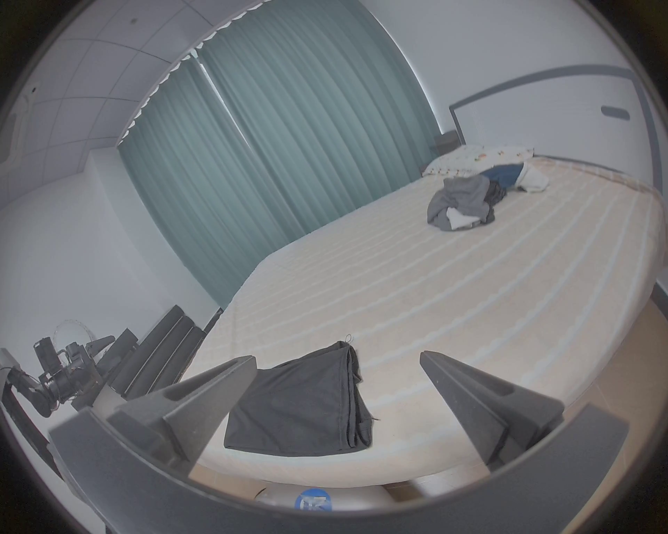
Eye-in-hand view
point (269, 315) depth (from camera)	65.2 centimetres
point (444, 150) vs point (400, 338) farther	Point (444, 150)
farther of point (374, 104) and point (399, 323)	Point (374, 104)
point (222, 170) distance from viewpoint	150.3 centimetres
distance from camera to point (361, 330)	38.8 centimetres
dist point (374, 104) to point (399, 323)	181.8 centimetres
